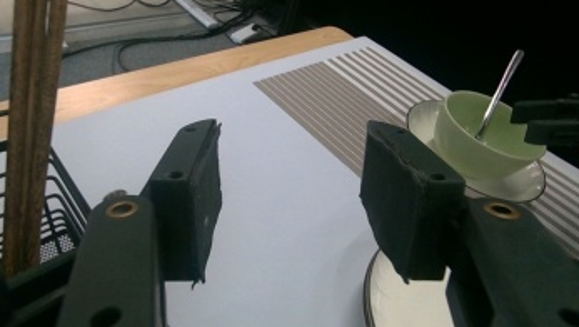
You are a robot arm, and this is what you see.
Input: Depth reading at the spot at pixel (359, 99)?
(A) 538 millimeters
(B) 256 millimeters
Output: A
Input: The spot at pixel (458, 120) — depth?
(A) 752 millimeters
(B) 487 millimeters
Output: B
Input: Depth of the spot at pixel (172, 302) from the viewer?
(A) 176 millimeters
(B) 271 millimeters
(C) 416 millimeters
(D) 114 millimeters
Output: B
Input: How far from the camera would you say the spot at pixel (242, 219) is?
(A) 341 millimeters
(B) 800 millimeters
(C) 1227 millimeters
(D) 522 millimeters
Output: A
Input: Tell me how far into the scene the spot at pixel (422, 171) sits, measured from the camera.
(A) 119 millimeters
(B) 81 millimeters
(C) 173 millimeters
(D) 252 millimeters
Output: B
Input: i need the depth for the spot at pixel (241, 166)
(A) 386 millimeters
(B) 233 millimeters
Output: A
